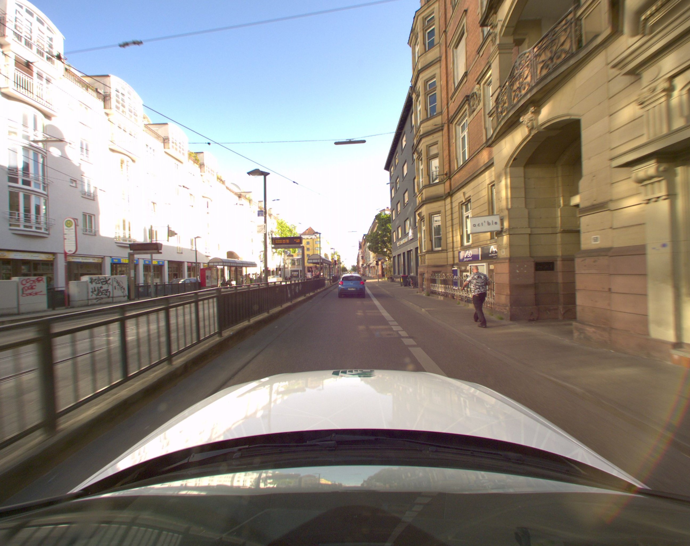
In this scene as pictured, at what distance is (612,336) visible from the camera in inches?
179

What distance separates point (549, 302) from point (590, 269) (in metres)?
3.17

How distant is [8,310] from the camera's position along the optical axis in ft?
30.4

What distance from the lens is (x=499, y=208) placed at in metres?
8.03

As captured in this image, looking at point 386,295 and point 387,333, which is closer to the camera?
point 387,333

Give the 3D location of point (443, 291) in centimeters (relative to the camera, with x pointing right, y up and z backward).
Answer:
(473, -99, -1309)

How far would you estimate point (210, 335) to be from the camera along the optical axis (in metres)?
5.37

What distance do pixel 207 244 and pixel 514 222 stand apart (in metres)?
36.9

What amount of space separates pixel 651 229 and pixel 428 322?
5.23 metres

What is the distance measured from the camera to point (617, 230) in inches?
179

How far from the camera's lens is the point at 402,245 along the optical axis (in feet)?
89.0

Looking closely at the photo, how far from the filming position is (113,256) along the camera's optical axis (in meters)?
21.6

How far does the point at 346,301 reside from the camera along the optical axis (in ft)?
44.3

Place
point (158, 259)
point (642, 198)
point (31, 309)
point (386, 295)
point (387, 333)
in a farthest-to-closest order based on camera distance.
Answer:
point (158, 259), point (386, 295), point (31, 309), point (387, 333), point (642, 198)

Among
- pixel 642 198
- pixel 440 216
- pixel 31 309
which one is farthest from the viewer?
pixel 440 216

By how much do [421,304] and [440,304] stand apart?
2.71ft

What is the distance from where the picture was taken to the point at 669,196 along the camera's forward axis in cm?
380

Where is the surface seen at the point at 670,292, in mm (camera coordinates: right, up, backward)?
(4712, -307, -3787)

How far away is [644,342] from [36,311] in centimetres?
1779

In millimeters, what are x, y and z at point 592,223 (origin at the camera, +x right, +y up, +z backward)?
(4710, 922, -5008)

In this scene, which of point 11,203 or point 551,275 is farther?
point 11,203

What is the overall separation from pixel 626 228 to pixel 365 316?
6799 mm

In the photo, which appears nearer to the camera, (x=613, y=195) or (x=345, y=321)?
(x=613, y=195)
